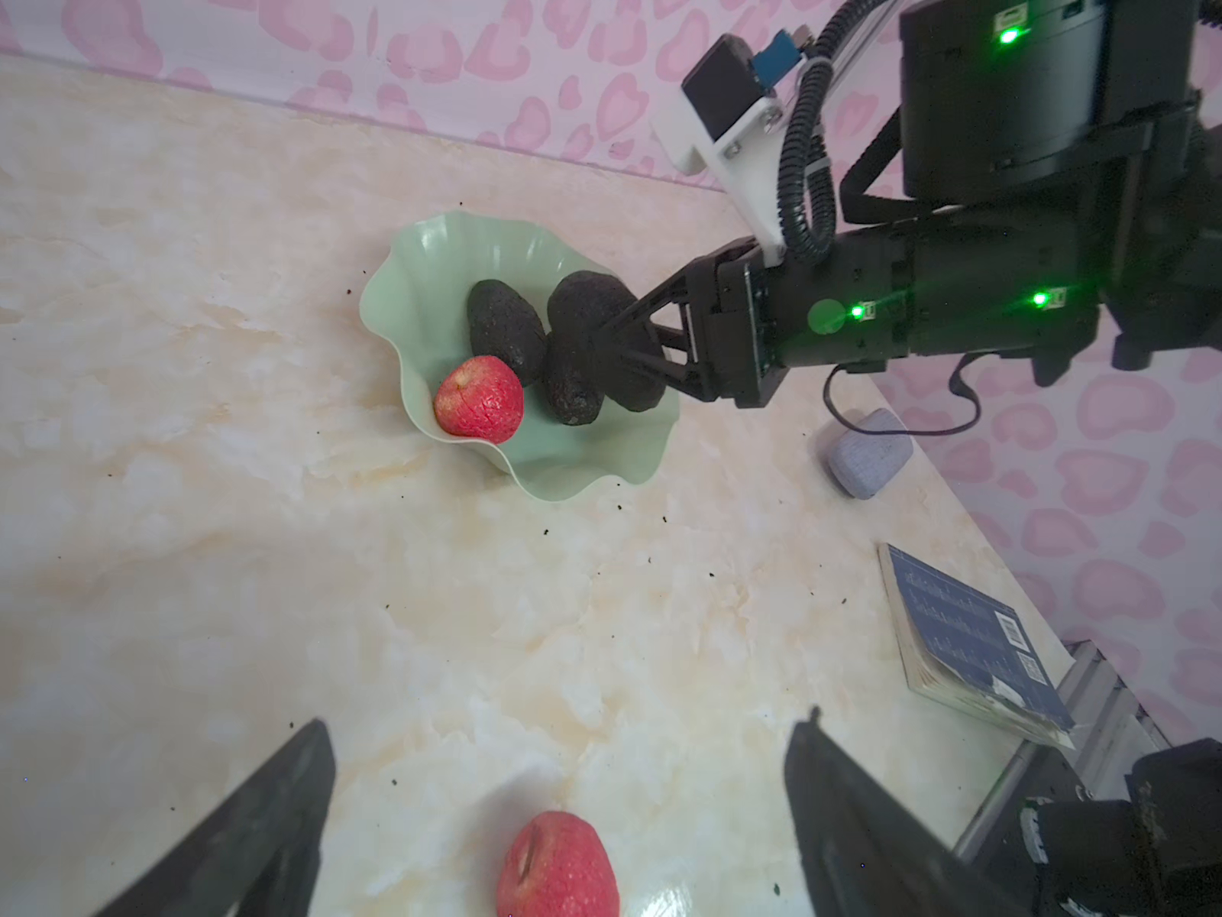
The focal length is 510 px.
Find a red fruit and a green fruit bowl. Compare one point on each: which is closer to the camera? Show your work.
Red fruit: at (556, 880), depth ≈ 21.0 cm
Green fruit bowl: at (460, 250), depth ≈ 38.0 cm
Comparison: 21.0 < 38.0
Closer: red fruit
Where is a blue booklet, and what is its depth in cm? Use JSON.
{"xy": [968, 657], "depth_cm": 45.2}
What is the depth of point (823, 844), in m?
0.08
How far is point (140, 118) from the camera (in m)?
0.38
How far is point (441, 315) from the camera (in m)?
0.38
